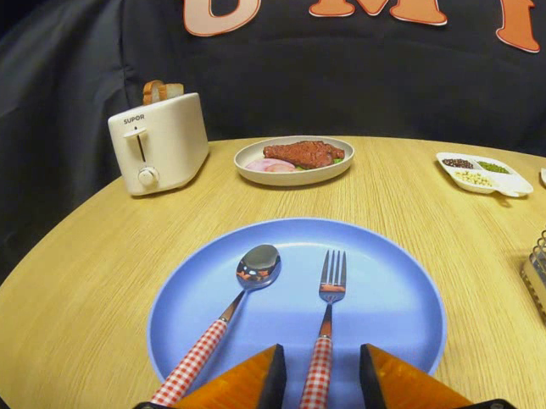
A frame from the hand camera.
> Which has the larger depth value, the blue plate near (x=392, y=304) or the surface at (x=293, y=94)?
the surface at (x=293, y=94)
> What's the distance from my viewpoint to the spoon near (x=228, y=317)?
about 17.2 cm
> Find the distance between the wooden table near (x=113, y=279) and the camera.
about 26.3 cm
